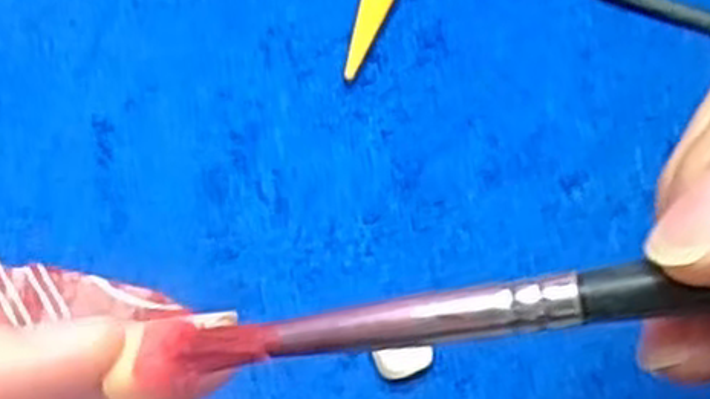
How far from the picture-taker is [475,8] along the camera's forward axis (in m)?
0.273

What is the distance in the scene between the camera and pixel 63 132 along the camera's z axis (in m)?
0.247

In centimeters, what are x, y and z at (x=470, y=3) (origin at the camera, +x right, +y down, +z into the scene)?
(2.8, -4.8, 27.4)

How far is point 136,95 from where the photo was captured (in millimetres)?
253

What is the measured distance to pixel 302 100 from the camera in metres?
0.257

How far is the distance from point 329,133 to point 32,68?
0.228 ft

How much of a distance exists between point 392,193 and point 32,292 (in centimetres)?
7.9

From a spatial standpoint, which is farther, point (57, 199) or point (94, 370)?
point (57, 199)

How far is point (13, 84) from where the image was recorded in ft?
0.824

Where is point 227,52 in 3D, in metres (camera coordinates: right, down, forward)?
(-0.030, -0.034, 0.260)

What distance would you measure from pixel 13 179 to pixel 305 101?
6.7 cm

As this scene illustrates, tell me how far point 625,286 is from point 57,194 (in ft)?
0.485

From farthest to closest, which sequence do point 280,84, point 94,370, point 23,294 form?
point 280,84
point 23,294
point 94,370

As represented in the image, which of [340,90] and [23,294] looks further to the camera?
[340,90]

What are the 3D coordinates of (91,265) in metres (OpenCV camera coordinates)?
(-0.055, 0.014, 0.234)

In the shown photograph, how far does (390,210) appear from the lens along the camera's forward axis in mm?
246

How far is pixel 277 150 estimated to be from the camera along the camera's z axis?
25.1 cm

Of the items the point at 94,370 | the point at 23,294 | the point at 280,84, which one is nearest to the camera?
the point at 94,370

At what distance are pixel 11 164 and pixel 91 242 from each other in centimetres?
2.6

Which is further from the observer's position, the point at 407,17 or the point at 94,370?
the point at 407,17

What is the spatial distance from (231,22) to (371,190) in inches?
2.12

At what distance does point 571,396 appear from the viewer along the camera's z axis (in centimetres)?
23.3

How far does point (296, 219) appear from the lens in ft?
0.800
